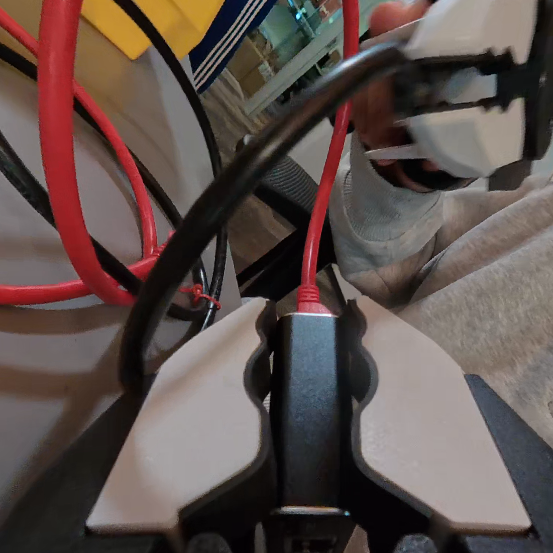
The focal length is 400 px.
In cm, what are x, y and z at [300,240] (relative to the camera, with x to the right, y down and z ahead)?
(3.2, -4.0, 50.3)

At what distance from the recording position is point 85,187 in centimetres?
19.9

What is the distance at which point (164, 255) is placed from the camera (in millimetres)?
85

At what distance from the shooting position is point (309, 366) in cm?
10.7

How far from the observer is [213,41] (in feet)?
6.271

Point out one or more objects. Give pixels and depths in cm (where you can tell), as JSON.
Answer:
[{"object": "black switch", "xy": [308, 412], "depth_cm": 9.9}, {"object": "black cord", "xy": [232, 192]}, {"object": "red ethernet cord", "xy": [319, 213]}]

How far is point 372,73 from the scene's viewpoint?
0.102 m

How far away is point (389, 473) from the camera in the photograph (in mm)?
65

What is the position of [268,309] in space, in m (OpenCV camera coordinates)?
(-0.001, 0.010, 0.120)

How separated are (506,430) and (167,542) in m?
0.063

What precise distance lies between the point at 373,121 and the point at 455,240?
239mm

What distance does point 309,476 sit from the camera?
8.8cm

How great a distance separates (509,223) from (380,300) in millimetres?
144

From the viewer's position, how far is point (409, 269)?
1.373 ft

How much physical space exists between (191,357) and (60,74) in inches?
2.47
